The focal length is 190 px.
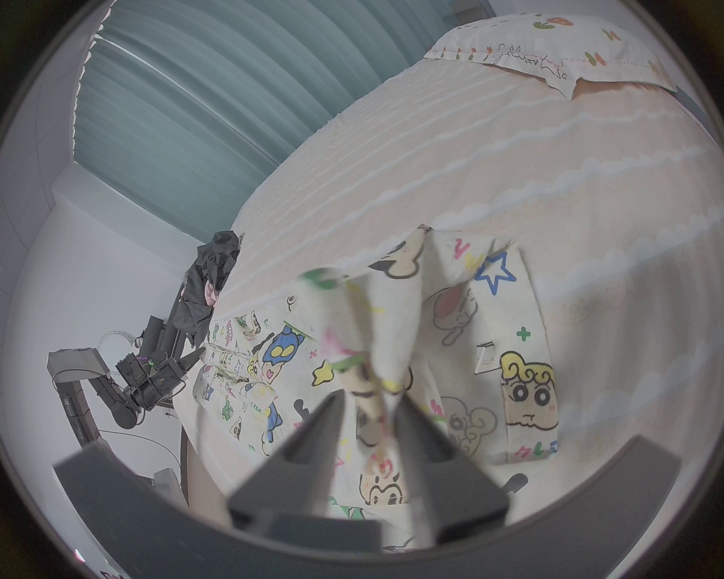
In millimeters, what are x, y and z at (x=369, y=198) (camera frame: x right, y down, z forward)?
(11, -119, 241)

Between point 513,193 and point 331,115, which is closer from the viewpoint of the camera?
point 513,193

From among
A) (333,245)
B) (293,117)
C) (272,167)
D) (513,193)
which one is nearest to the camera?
(513,193)

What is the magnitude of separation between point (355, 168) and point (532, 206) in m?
0.292

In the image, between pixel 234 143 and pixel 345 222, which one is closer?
pixel 345 222

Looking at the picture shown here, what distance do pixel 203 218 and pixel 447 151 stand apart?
2455mm

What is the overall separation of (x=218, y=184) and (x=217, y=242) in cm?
131.9

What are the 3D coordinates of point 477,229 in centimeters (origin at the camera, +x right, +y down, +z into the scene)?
(9.1, -4.7, 13.5)

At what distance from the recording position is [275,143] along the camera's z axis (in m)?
1.156

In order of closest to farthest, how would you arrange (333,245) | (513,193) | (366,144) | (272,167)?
(513,193), (333,245), (366,144), (272,167)

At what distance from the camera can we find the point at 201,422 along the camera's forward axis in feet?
1.044

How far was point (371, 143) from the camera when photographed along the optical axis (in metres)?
0.326

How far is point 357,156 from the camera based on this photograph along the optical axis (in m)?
0.338

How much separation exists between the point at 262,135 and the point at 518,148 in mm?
1625

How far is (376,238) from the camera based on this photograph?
199 millimetres

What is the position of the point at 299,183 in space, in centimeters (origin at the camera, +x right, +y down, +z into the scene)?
(-18.0, -30.9, 51.0)

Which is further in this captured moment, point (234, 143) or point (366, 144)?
point (234, 143)

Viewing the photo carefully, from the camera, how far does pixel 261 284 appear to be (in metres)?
0.348

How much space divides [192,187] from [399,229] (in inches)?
86.91

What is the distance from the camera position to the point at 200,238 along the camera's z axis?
77.44 inches

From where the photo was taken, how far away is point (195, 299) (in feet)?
1.863

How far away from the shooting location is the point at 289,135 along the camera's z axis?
3.671ft

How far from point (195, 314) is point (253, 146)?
4.384 feet
